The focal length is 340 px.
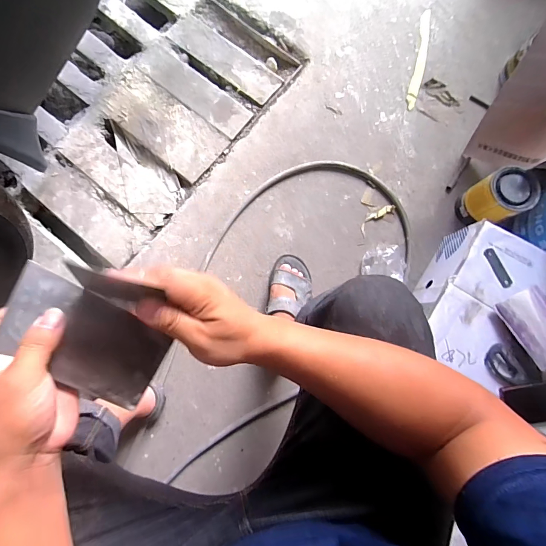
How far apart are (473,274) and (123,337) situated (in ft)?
2.334

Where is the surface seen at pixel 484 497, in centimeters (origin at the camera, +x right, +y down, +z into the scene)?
(14.8, 15.7, 25.0)

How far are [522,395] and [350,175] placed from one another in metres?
0.637

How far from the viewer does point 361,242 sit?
0.910m

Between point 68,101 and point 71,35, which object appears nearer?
point 71,35

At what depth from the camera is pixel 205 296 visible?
0.269m

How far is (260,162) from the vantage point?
93.0 cm

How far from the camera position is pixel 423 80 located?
101.7 centimetres

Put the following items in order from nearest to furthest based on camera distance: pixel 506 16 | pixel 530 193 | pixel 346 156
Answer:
pixel 530 193, pixel 346 156, pixel 506 16

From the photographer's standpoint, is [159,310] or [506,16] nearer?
[159,310]

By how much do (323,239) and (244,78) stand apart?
1.718 feet

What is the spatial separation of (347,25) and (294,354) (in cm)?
113.3

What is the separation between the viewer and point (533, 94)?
0.859 metres

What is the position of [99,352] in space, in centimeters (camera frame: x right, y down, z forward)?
(-15.2, 6.9, 29.0)

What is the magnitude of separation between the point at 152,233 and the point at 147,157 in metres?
0.226

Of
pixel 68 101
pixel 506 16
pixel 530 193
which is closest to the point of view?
pixel 530 193

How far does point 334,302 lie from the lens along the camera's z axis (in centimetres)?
42.2

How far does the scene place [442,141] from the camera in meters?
0.978

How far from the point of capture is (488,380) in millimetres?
690

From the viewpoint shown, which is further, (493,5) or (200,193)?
(493,5)

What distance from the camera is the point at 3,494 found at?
0.759ft

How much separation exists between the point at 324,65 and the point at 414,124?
1.051 ft

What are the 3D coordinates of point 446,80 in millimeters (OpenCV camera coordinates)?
(511, -572, 1013)
